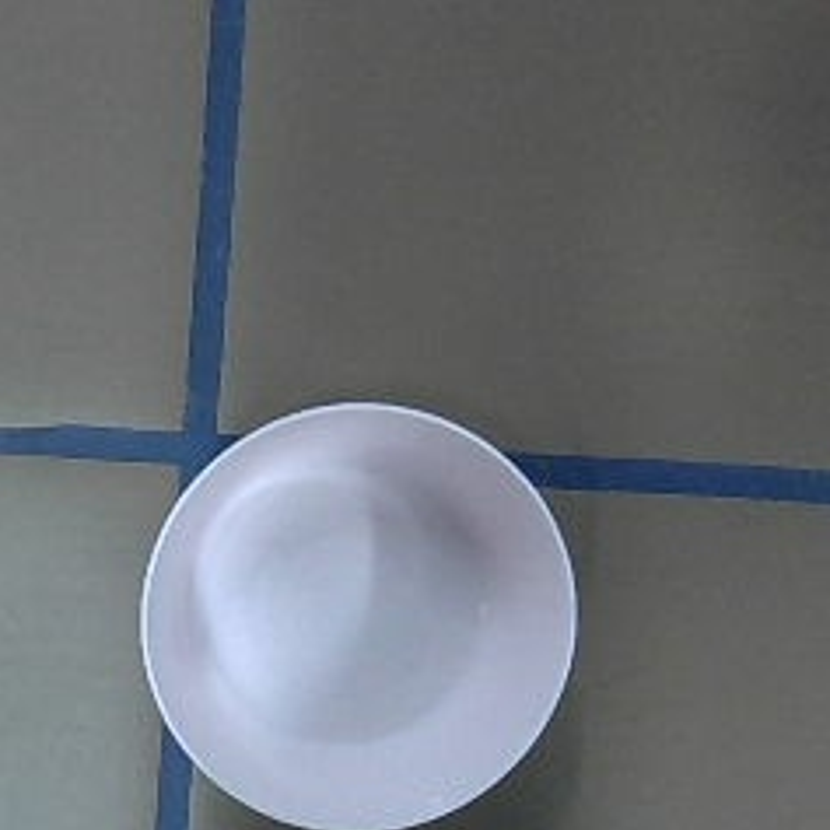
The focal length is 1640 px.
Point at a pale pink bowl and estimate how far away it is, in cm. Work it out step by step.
Position in the image: (358, 618)
Opposite edges: (141, 619), (579, 619)
Span in pixels = 579 - 141 = 438 px
Physical span ≈ 12.0 cm
Depth = focal length · physical span / span in pixels = 1640 · 12.0 / 438 = 44.9 cm
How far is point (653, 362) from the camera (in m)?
0.48
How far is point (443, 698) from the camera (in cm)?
48.3
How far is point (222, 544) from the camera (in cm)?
48.1
